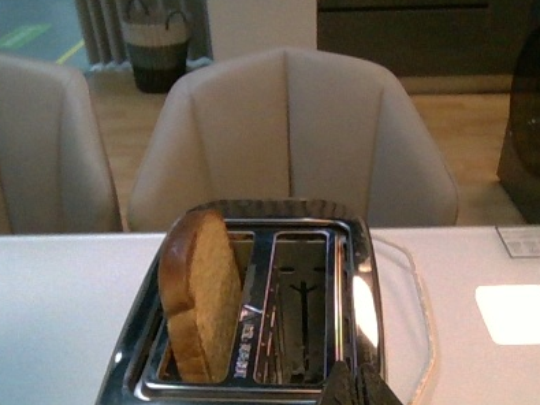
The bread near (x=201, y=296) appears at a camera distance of 31.4 cm.
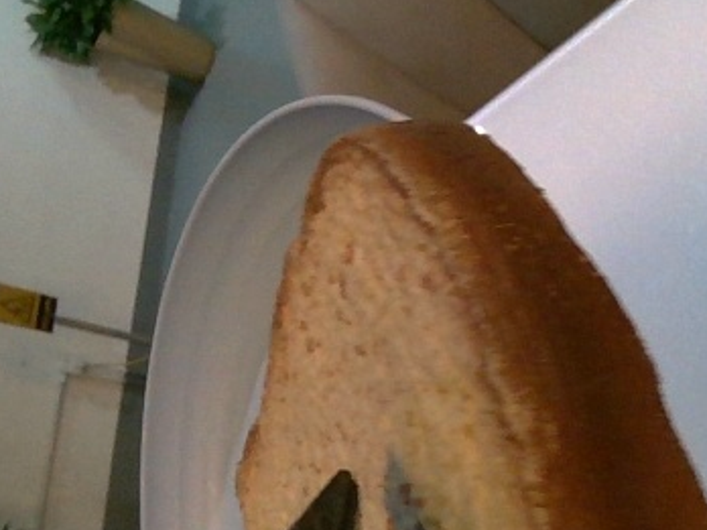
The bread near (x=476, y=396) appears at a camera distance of 7.3 cm.
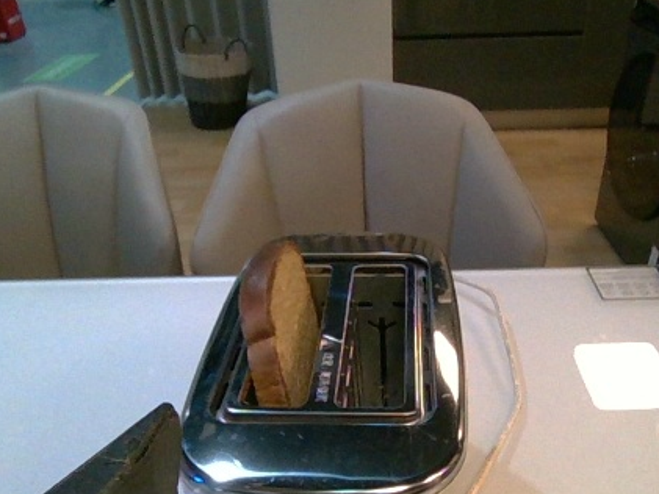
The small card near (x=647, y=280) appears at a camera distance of 73.8 cm.
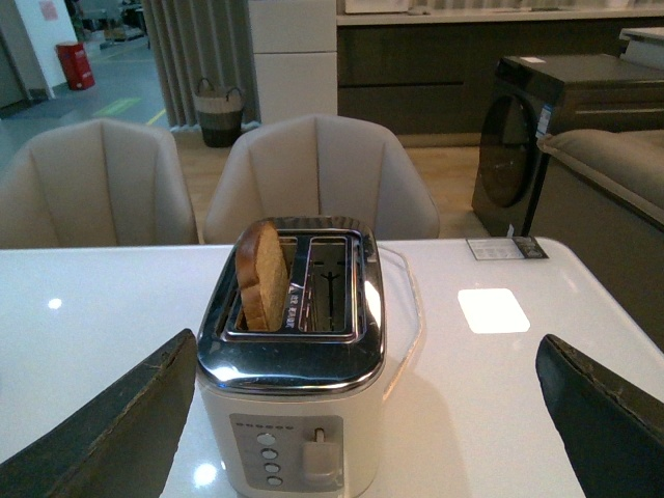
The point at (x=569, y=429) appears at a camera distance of 8.8 cm.
